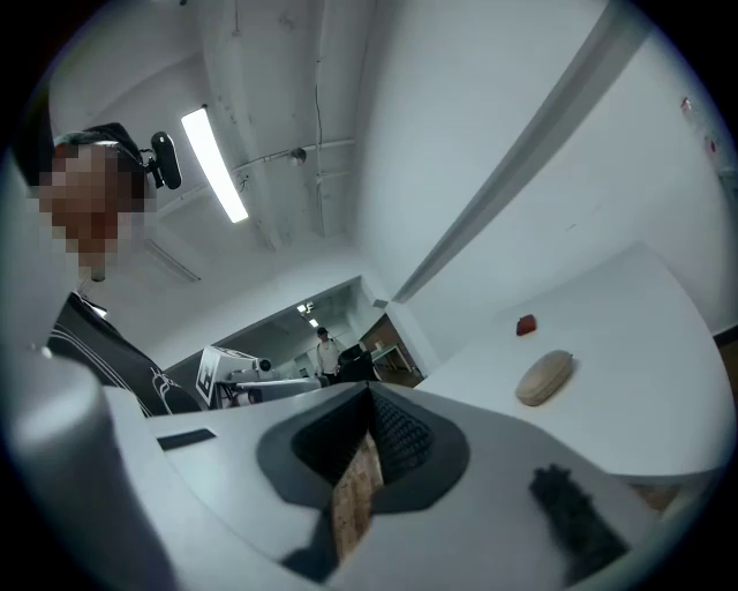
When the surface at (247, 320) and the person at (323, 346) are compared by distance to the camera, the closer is the surface at (247, 320).
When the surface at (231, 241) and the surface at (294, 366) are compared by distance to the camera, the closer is the surface at (231, 241).
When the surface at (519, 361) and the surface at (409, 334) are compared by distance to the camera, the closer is the surface at (519, 361).
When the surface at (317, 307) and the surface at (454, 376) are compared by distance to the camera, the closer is the surface at (454, 376).
